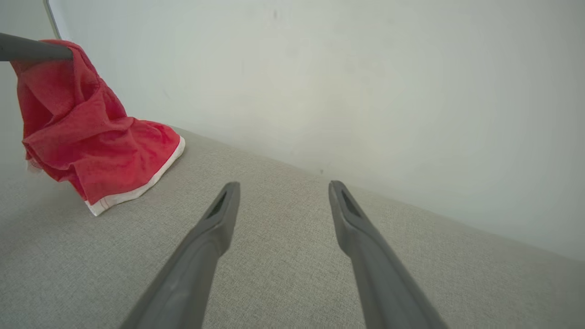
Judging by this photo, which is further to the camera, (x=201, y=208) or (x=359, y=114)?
(x=359, y=114)

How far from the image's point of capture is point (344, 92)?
45.4 centimetres

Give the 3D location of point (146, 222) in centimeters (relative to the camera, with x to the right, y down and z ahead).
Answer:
(-16.9, 6.9, 25.7)

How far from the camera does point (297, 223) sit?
0.900 feet

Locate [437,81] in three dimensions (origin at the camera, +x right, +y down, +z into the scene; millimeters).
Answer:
(247, -139, 375)

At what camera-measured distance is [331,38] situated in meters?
0.419

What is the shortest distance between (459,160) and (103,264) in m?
0.545

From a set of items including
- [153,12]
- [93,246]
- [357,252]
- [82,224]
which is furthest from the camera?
[153,12]

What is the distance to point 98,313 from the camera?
0.583 feet

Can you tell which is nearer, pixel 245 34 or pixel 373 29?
pixel 373 29

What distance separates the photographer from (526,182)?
0.375m

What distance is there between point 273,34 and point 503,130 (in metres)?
0.457

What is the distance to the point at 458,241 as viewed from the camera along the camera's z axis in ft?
0.931

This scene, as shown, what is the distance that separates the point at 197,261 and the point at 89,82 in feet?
1.020

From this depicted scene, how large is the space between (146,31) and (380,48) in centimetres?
64.6

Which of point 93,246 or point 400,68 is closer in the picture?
point 93,246

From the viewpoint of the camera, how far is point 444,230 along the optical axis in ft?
0.988

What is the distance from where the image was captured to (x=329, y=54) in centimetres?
43.5

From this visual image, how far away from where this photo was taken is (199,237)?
0.075m

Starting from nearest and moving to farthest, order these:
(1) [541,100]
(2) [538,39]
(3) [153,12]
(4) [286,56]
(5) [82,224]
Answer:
(5) [82,224] → (2) [538,39] → (1) [541,100] → (4) [286,56] → (3) [153,12]

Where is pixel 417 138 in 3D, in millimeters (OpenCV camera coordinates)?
(242, -48, 429)

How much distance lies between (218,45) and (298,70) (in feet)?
0.730

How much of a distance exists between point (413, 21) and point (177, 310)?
0.459 metres
